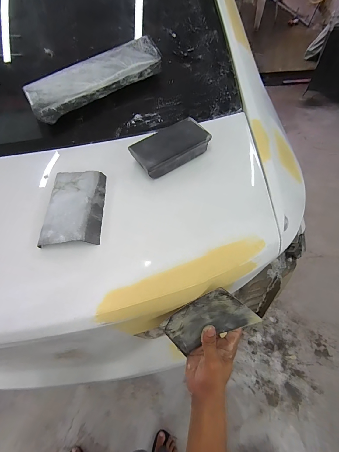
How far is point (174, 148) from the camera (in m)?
0.41
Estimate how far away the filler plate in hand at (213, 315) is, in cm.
37.3
